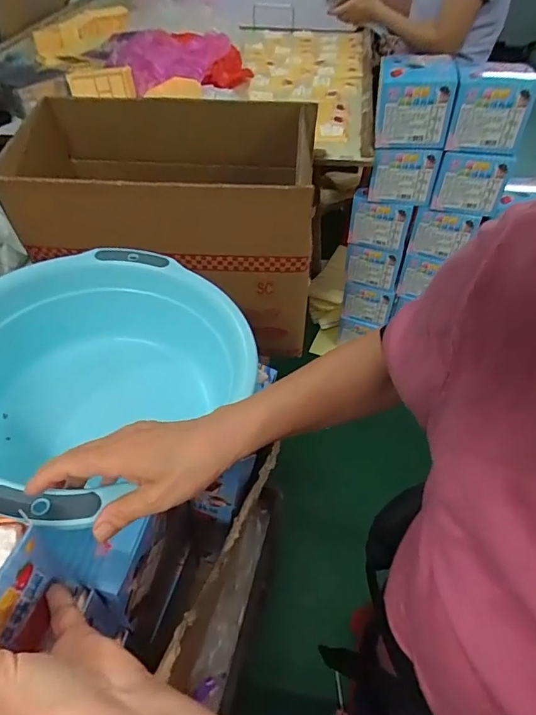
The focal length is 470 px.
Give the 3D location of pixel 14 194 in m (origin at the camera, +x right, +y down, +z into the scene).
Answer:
(-0.392, -0.251, 0.719)

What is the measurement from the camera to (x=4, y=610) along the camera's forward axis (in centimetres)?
29.5

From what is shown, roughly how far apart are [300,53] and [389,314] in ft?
2.685

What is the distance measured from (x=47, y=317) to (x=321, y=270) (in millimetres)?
1313

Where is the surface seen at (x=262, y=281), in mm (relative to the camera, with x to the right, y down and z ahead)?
(-11, -137, 841)

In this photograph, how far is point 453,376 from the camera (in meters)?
0.248

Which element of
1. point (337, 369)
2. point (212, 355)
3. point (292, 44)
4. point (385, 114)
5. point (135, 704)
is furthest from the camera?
point (292, 44)

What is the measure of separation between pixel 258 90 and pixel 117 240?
703 mm

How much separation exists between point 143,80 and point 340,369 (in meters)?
1.023

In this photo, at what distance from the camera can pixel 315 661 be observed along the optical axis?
0.890 metres

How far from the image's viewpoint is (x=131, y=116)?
865mm

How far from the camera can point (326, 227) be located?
177.4cm

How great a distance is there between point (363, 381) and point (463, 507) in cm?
16.6

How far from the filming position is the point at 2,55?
1.377 m

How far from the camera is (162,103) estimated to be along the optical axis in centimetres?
84.1

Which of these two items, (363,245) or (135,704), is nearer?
(135,704)

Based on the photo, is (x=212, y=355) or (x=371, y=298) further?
(x=371, y=298)

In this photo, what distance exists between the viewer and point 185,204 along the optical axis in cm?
71.4

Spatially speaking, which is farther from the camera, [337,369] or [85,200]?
[85,200]

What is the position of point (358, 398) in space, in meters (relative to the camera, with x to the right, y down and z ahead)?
(0.080, 0.037, 0.415)

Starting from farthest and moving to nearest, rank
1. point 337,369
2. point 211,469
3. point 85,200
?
point 85,200 → point 337,369 → point 211,469

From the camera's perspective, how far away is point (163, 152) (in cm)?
93.4

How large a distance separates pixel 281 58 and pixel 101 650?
5.006 ft
